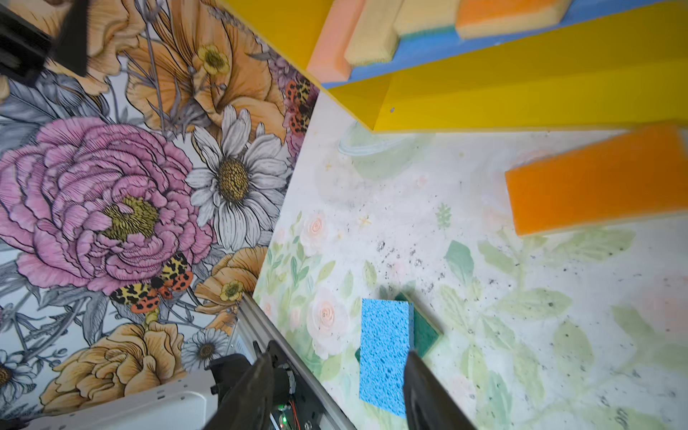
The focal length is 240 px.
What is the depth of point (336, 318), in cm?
42.4
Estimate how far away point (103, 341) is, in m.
0.529
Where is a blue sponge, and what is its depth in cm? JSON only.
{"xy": [385, 315], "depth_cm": 31.8}
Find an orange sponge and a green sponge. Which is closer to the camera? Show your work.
Orange sponge: pixel (620, 180), depth ≈ 20.5 cm
Green sponge: pixel (426, 332), depth ≈ 29.0 cm
Compare the depths: 20.5 < 29.0
Closer to the camera: orange sponge
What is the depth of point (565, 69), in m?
0.258
